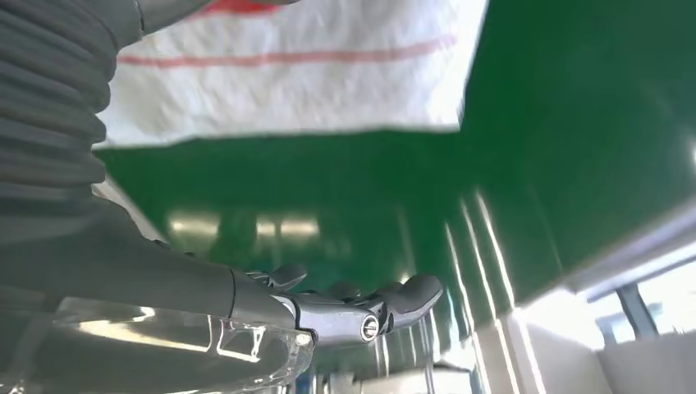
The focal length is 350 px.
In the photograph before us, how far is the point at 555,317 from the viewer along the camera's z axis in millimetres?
3600

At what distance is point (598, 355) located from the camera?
11.022 feet

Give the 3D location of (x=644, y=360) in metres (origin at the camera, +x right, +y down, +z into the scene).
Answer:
(2.481, 1.330, 2.914)

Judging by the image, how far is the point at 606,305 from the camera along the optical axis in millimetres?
3606

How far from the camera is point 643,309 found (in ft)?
10.75

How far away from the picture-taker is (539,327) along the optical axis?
3.55m

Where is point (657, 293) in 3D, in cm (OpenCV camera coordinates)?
(281.4, 83.6, 316.2)

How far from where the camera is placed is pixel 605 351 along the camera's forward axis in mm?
3276

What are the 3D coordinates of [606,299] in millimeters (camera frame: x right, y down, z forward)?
(2689, 1017, 3623)

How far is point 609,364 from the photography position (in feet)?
10.65

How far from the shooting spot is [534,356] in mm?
3411

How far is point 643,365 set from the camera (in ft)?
9.60

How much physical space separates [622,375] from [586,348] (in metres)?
0.35
